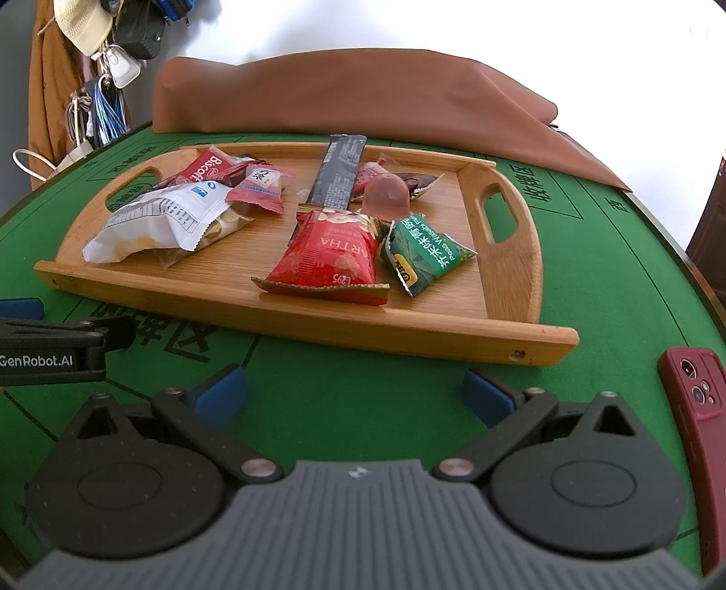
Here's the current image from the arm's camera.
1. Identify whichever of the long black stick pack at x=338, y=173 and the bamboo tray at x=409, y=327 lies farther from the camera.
The long black stick pack
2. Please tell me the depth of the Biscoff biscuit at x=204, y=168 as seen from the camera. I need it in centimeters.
28.2cm
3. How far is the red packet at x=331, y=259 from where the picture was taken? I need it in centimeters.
15.9cm
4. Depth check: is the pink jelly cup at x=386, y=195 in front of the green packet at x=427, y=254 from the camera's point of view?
Nope
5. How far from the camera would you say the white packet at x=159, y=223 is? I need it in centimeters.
19.3cm
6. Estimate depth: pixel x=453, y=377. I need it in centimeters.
16.1cm
